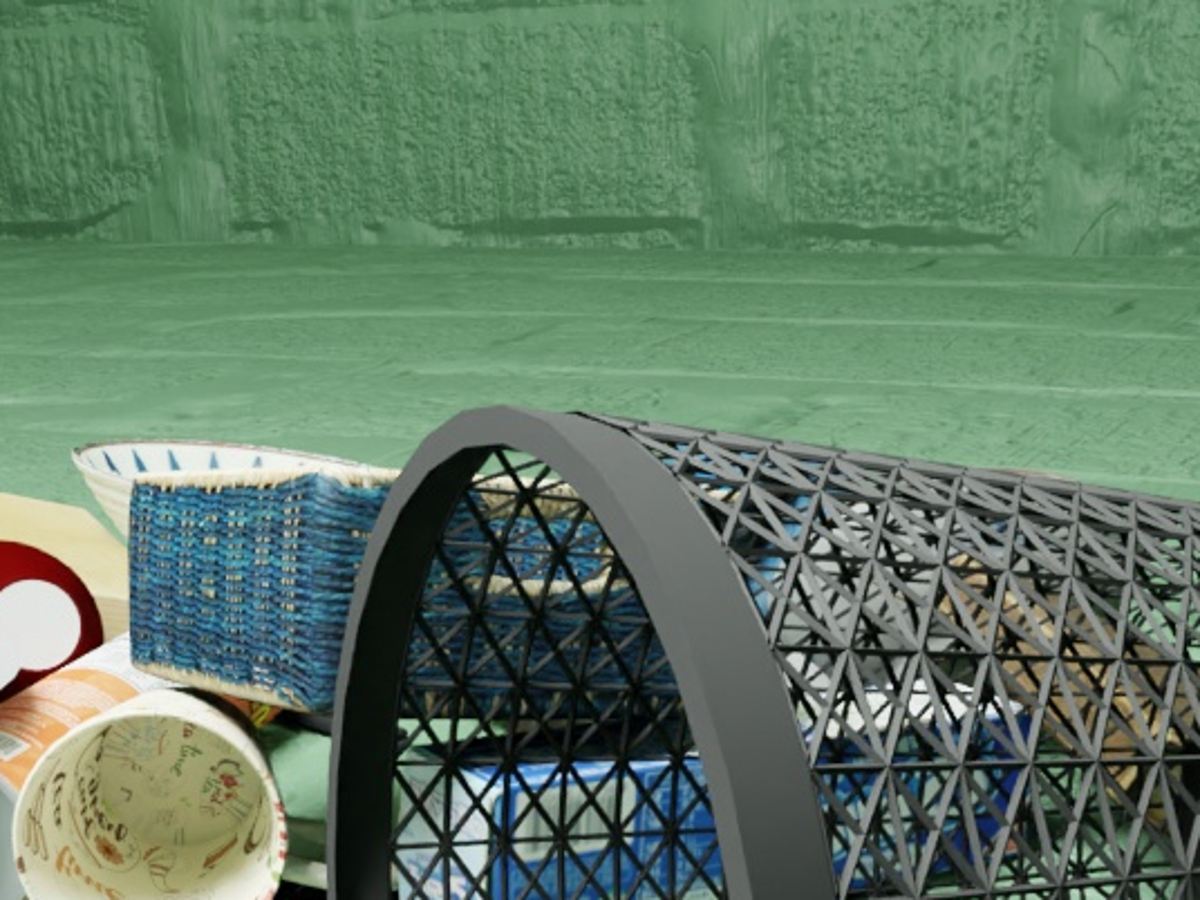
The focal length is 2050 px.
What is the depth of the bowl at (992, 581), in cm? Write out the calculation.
Opposite edges: (751, 586), (1188, 605)
Actual size: about 17.4 cm
Size in the image = sqrt((1188 - 751)^2 + (605 - 586)^2) = 437 px
Depth = focal length * actual size / size in the image = 2050 * 17.4 / 437 = 81.6 cm
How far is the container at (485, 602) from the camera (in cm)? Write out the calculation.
Opposite edges: (130, 637), (661, 641)
Actual size: about 17.2 cm
Size in the image = sqrt((661 - 130)^2 + (641 - 637)^2) = 531 px
Depth = focal length * actual size / size in the image = 2050 * 17.2 / 531 = 66.4 cm
